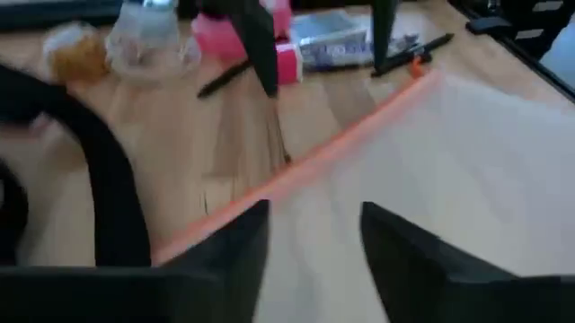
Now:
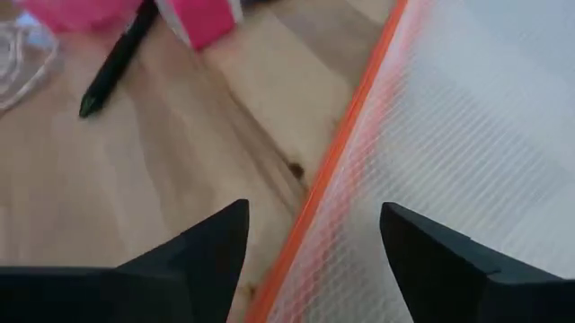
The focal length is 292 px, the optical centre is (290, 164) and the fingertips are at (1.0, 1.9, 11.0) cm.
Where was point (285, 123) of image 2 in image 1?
[295, 136]
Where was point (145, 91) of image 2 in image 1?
[234, 96]
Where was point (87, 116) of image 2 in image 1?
[199, 97]
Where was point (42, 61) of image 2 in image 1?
[190, 64]
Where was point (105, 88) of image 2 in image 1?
[214, 87]
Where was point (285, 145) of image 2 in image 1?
[288, 146]
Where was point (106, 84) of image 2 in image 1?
[215, 85]
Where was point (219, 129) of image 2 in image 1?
[260, 129]
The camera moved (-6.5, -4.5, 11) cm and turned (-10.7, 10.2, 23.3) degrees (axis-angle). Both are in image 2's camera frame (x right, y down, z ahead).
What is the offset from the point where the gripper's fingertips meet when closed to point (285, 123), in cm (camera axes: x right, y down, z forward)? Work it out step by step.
In image 1: (295, 136)
Lens distortion: small
Corrected for the turn = (295, 136) rotated by (10.7, -10.2, -23.3) degrees = (220, 91)
Disparity in x = 220 - 285 = -65 px
Pixels from centre = 220 - 290 = -70 px
Depth = (focal length * move right - pixels from centre * move ahead) / disparity = (292 * (-6.5) - (-70) * 11) / (-65) = (-1898 - (-770)) / (-65) = -1128 / (-65) = 17.4 cm
Right of the camera = (x - centre x) * depth / focal length = (285 - 290) * 17.4 / 292 = -0.3 cm
Down from the camera = (y - centre y) * depth / focal length = (123 - 164) * 17.4 / 292 = -2.4 cm
Offset = (right, down, depth) - fingertips = (-0.3, -2.4, 17.4) - (1.0, 1.9, 11.0) = (-1.3, -4.3, 6.4) cm
Between the fingers? no
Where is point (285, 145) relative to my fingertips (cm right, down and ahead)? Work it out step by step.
In image 1: (288, 146)
Lens distortion: small
Corrected for the turn = (288, 146) rotated by (10.7, -10.2, -23.3) degrees = (217, 104)
Disparity in x = 217 - 285 = -68 px
Pixels from centre = 217 - 290 = -73 px
Depth = (focal length * move right - pixels from centre * move ahead) / disparity = (292 * (-6.5) - (-73) * 11) / (-68) = (-1898 - (-803)) / (-68) = -1095 / (-68) = 16.1 cm
Right of the camera = (x - centre x) * depth / focal length = (285 - 290) * 16.1 / 292 = -0.3 cm
Down from the camera = (y - centre y) * depth / focal length = (145 - 164) * 16.1 / 292 = -1.0 cm
Offset = (right, down, depth) - fingertips = (-0.3, -1.0, 16.1) - (1.0, 1.9, 11.0) = (-1.3, -2.9, 5.1) cm
Between the fingers? no
